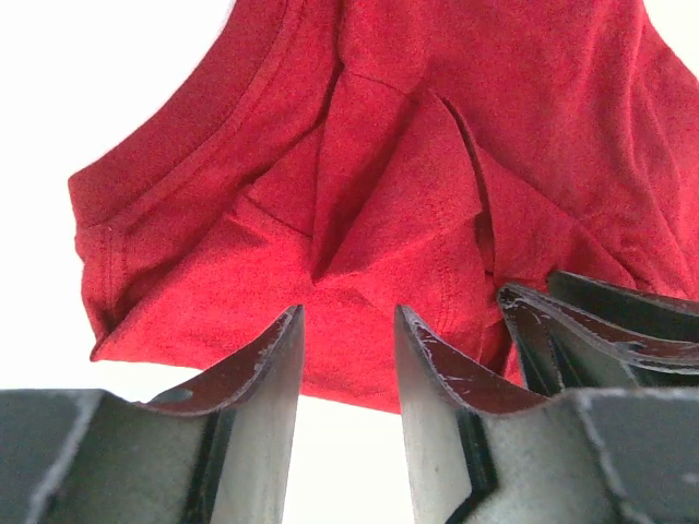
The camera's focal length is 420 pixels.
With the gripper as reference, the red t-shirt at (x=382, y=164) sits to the right.
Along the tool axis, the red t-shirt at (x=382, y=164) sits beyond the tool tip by 2.6 inches.
